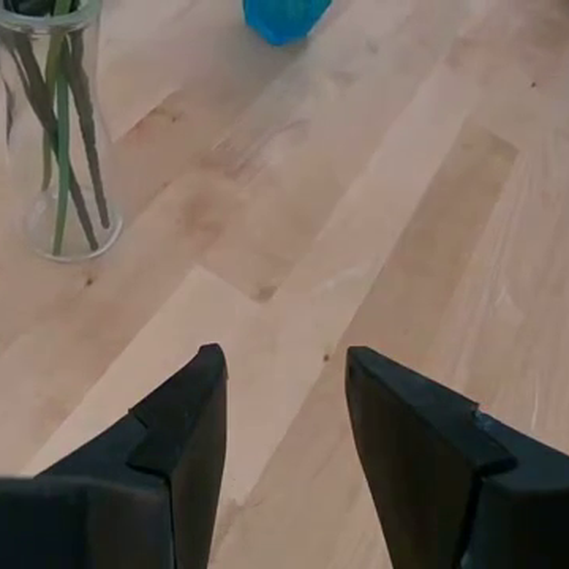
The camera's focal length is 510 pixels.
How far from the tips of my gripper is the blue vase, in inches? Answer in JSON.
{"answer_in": 14.6}
